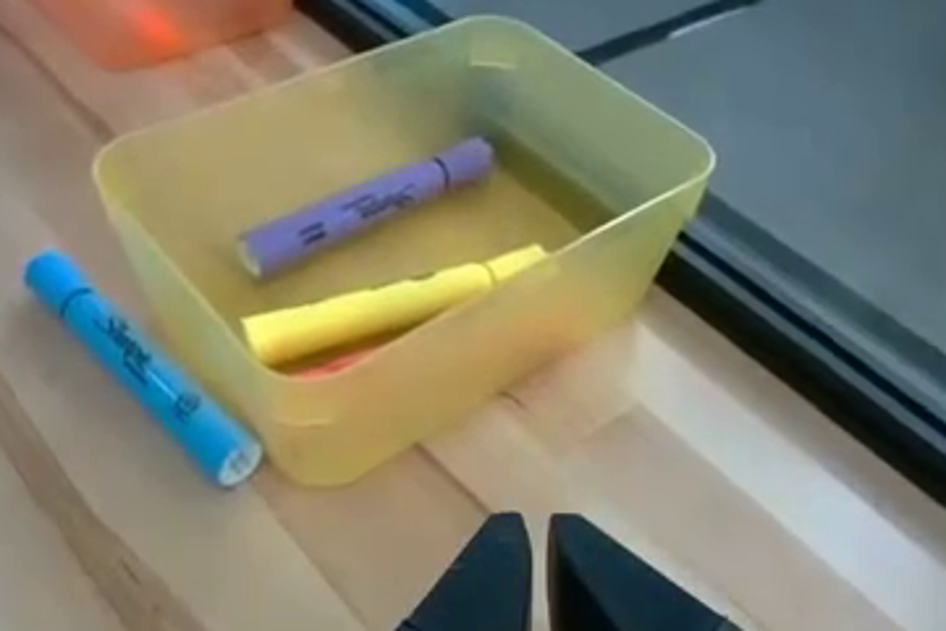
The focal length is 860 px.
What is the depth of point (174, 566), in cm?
25.6
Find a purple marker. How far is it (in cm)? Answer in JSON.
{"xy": [286, 239], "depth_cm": 32.7}
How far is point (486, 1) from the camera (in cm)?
219.1
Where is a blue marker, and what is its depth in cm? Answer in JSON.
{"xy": [218, 443], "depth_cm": 26.7}
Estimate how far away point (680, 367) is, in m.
0.327
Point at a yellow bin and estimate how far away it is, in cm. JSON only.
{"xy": [590, 192], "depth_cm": 35.7}
